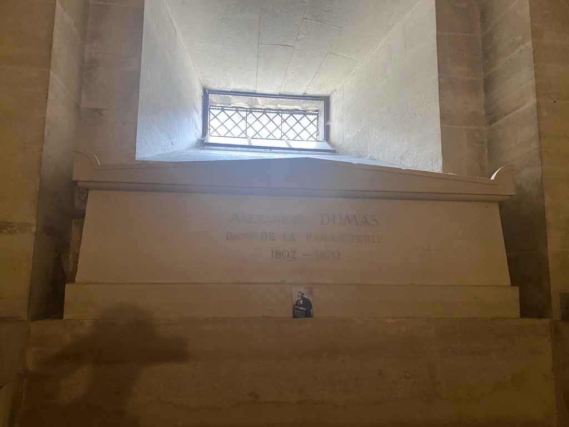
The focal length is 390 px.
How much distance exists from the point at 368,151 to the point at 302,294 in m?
2.22

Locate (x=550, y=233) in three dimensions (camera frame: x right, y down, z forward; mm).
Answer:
(1654, 123, 2416)

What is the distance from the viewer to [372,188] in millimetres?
2174

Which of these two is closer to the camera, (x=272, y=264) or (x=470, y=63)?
(x=272, y=264)

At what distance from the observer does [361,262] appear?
2.12 metres

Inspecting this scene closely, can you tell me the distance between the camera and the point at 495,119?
2.95 metres

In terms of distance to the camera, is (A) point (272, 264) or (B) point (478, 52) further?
(B) point (478, 52)

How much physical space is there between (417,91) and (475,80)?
1.45ft

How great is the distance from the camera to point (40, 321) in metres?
1.87

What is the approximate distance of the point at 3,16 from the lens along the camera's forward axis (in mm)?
2205

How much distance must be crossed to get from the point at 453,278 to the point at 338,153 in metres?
2.34

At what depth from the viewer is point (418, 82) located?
3256mm

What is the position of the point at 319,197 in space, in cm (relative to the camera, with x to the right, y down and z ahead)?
(20, -9, 218)

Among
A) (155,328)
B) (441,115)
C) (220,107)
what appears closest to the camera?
(155,328)

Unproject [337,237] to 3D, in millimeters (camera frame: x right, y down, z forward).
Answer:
(289, 130, 2137)

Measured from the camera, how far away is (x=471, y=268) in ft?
7.23

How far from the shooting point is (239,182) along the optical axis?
2.08 m

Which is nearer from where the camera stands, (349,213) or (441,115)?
(349,213)

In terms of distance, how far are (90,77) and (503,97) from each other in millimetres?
2992

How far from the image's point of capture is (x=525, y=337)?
2.11 meters

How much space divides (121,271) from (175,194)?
47 cm

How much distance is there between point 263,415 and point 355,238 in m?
1.01

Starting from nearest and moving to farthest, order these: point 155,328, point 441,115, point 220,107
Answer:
point 155,328 → point 441,115 → point 220,107
